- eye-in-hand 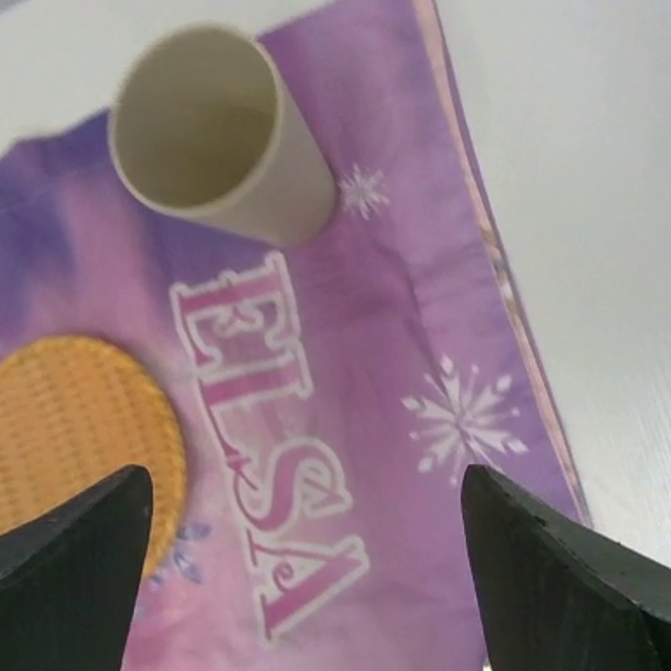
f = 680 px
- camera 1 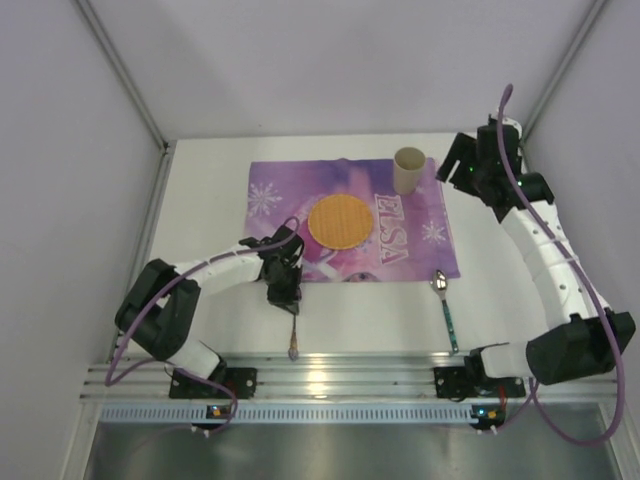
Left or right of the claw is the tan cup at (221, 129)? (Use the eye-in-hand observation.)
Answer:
To center on the tan cup at (221, 129), the arm must translate left.
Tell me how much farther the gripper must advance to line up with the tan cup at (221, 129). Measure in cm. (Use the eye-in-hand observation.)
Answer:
Moving straight along its axis, the tool tip reaches the level of the tan cup at (221, 129) after 27.1 cm.
